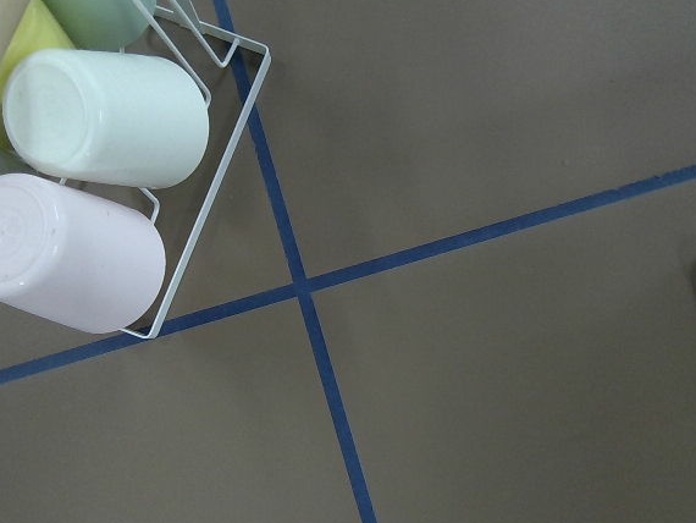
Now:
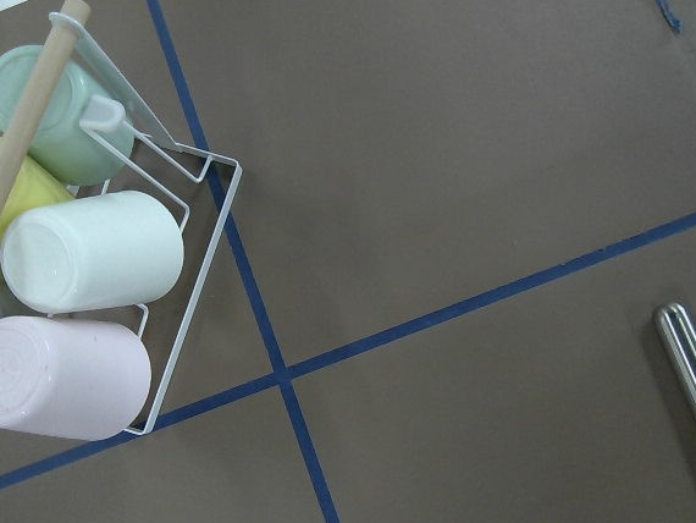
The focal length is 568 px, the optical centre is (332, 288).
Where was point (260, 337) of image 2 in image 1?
[281, 244]
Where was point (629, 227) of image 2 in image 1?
[690, 155]
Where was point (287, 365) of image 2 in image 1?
[308, 277]
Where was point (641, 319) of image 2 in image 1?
[693, 254]
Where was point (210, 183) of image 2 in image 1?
[235, 71]
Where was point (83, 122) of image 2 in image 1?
out of view
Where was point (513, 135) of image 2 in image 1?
[574, 44]
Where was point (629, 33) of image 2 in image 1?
out of view
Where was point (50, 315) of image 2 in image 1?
[59, 181]
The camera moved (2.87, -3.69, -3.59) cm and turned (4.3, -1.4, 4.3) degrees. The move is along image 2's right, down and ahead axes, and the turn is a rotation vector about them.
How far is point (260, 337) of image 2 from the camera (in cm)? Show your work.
Match in image 1: (281, 244)
Lens distortion: small
With the camera's turn undone = (281, 244) rotated by (-4.3, 1.4, -4.3) degrees = (294, 290)
Disparity in y = 290 - 337 = -47 px
Pixels from centre = 290 - 288 = 2 px
Depth = (focal length * move down - pixels from centre * move ahead) / disparity = (568 * (-3.69) - 2 * (-3.59)) / (-47) = (-2095.92 - (-7.18)) / (-47) = -2088.74 / (-47) = 44.4 cm
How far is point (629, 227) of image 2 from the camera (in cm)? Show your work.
Match in image 1: (690, 155)
Lens distortion: small
With the camera's turn undone = (690, 155) rotated by (-4.3, 1.4, -4.3) degrees = (694, 171)
Disparity in x = 694 - 629 = 65 px
Pixels from centre = 694 - 332 = 362 px
Depth = (focal length * move right - pixels from centre * move ahead) / disparity = (568 * 2.87 - 362 * (-3.59)) / 65 = (1630.16 - (-1299.58)) / 65 = 2929.74 / 65 = 45.1 cm
